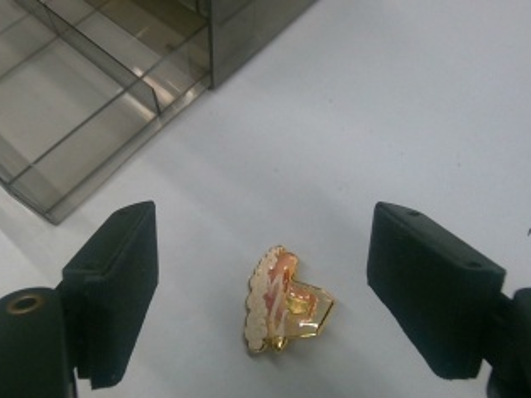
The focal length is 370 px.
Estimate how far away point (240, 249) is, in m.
0.143
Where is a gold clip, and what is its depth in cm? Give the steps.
Pixel: (291, 305)
Opposite edges: (247, 298), (332, 298)
Size in the image = 332 - 247 = 85 px
Real size ~ 3.0 cm
Depth = focal length * real size / size in the image = 370 * 3.0 / 85 = 13.1 cm
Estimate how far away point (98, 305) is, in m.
0.062
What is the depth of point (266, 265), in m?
0.135
